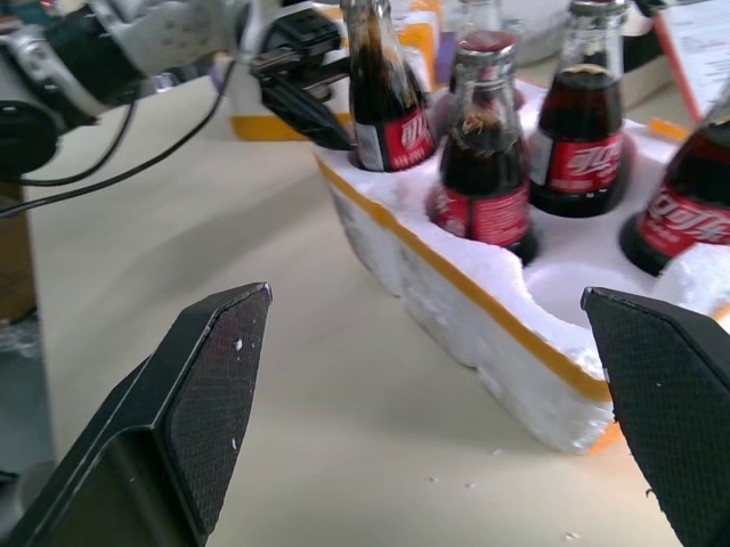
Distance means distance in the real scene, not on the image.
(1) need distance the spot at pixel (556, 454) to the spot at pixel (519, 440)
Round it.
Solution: roughly 2 cm
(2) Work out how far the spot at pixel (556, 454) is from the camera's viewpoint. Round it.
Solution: 25 cm or so.
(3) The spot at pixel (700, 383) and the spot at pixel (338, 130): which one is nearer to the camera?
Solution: The spot at pixel (700, 383) is nearer the lens.
